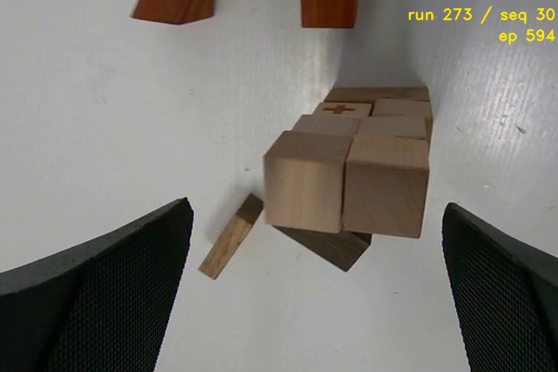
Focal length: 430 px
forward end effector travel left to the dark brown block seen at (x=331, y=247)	5.2 centimetres
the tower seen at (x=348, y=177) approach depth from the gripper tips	1.4 centimetres
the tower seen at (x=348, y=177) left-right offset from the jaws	1.2 centimetres to the right
